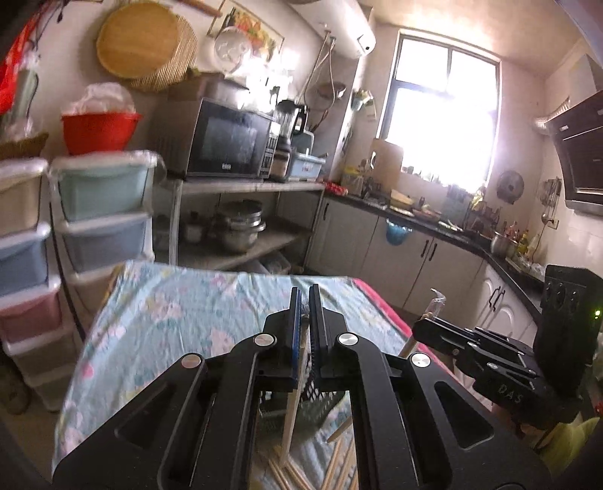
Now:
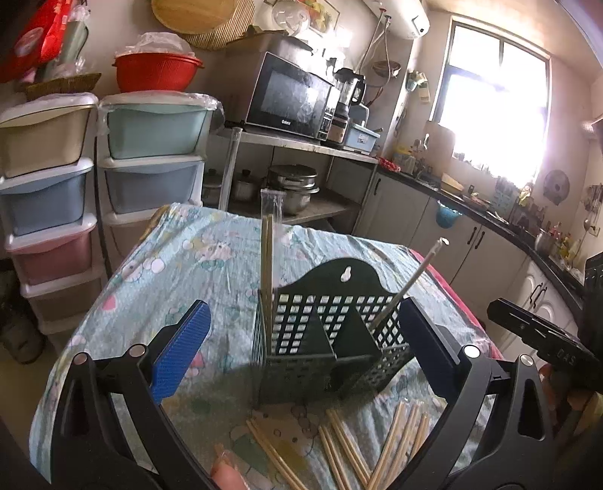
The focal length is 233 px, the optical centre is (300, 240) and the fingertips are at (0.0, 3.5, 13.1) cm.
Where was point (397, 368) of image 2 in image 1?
[332, 404]
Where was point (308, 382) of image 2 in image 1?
[256, 425]
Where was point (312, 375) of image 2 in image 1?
[259, 419]
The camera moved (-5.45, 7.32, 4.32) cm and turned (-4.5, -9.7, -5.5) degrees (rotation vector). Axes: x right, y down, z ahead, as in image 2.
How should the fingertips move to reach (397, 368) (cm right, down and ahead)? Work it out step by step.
Same point in image 1: (332, 404)
Lens distortion: too large to triangulate
Depth by eye ≈ 23.1 cm
Right of the camera ≈ 11.5 cm
Down from the camera ≈ 15.3 cm
From the fingertips = (right, down, depth) - fingertips = (11.5, 15.3, 23.1) - (0.0, 3.5, 13.1) = (11.5, 11.8, 10.0) cm
Between the fingers? no
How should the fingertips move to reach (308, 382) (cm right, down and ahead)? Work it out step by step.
Same point in image 1: (256, 425)
Lens distortion: too large to triangulate
Depth by eye ≈ 19.8 cm
Right of the camera ≈ 0.8 cm
Down from the camera ≈ 13.9 cm
From the fingertips = (right, down, depth) - fingertips = (0.8, 13.9, 19.8) - (0.0, 3.5, 13.1) = (0.8, 10.4, 6.7) cm
Between the fingers? no
